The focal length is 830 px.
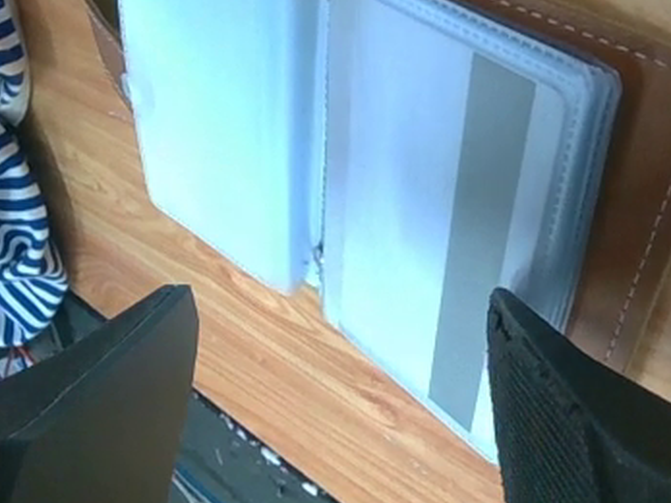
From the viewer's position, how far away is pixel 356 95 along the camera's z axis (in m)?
0.158

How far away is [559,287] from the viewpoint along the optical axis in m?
0.142

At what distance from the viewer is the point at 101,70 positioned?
27.7cm

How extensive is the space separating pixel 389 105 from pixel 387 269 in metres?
0.039

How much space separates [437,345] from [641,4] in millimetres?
83

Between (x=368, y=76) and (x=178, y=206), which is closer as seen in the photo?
(x=368, y=76)

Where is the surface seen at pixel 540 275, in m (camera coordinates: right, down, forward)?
(0.035, 0.004, 0.141)

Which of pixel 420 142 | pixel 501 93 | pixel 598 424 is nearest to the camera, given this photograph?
pixel 598 424

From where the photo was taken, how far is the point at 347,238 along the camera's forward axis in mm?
184

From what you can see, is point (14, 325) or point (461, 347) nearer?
point (461, 347)

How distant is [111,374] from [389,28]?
0.076 m

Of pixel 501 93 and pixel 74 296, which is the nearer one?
pixel 501 93

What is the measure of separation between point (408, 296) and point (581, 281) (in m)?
0.042

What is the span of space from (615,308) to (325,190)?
0.069m

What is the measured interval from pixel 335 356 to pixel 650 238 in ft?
0.402

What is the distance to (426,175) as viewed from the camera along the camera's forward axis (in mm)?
153

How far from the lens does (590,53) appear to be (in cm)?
12.3

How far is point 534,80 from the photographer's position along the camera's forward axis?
12.4 centimetres

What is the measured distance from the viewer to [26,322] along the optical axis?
0.421 m

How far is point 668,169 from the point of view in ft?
0.405

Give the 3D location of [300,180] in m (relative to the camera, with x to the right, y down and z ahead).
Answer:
(-0.007, -0.016, 0.183)

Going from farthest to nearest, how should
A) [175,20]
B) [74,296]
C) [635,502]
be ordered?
[74,296] → [175,20] → [635,502]

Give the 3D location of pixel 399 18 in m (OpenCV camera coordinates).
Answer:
(0.011, -0.040, 0.140)
